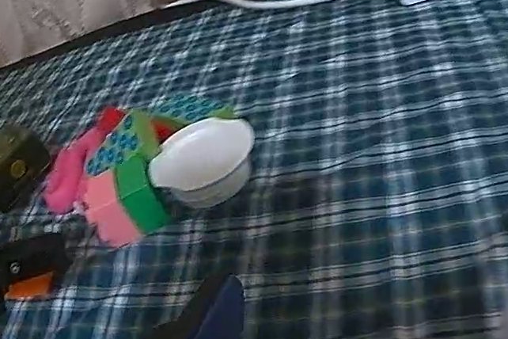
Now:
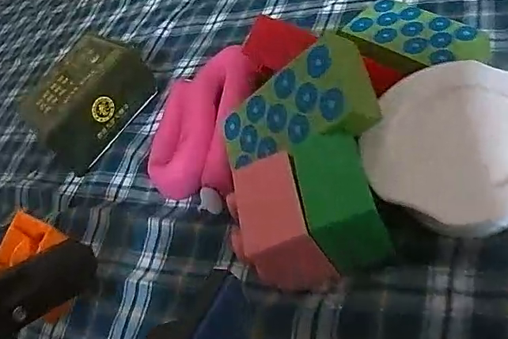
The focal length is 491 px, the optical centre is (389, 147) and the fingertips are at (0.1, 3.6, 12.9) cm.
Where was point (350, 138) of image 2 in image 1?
[144, 161]
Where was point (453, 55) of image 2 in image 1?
[205, 118]
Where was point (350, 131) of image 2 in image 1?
[143, 157]
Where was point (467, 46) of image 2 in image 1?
[216, 112]
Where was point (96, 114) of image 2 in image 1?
[13, 172]
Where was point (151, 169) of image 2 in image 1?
[47, 199]
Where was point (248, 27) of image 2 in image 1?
[106, 119]
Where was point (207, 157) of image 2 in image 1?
[78, 185]
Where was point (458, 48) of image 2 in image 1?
[211, 114]
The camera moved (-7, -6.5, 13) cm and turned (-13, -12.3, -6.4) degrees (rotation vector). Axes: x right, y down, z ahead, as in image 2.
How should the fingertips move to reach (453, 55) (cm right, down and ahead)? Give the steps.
Match in image 1: (205, 118)
Lens distortion: too large to triangulate
Estimated depth ≈ 18.3 cm
Right of the camera = (x - centre x) × depth / focal length = (453 - 389) × 18.3 / 491 = 2.4 cm
Down from the camera = (y - centre y) × depth / focal length = (55 - 147) × 18.3 / 491 = -3.4 cm
Offset = (right, down, depth) - fingertips = (2.4, -3.4, 18.3) - (0.1, 3.6, 12.9) = (2.3, -7.0, 5.4) cm
If I closed now, would that point be between the fingertips? no
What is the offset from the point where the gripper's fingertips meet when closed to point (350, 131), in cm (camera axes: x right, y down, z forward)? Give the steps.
Match in image 1: (143, 157)
Lens distortion: large, but it has little effect on this depth
Without the rotation = (143, 157) rotated by (13, 12.3, 6.4) degrees = (266, 27)
Shift in y = 27 - 131 = -104 px
Pixels from centre = 27 - 147 = -120 px
Depth = (focal length × move down - pixels from centre × move ahead) / shift = (491 × (-6.5) - (-120) × 13) / (-104) = (-3191.5 - (-1560)) / (-104) = -1631.5 / (-104) = 15.7 cm
Right of the camera = (x - centre x) × depth / focal length = (350 - 389) × 15.7 / 491 = -1.2 cm
Down from the camera = (y - centre y) × depth / focal length = (131 - 147) × 15.7 / 491 = -0.5 cm
Offset = (right, down, depth) - fingertips = (-1.2, -0.5, 15.7) - (0.1, 3.6, 12.9) = (-1.3, -4.1, 2.8) cm
If I closed now, would that point be between the fingertips? no
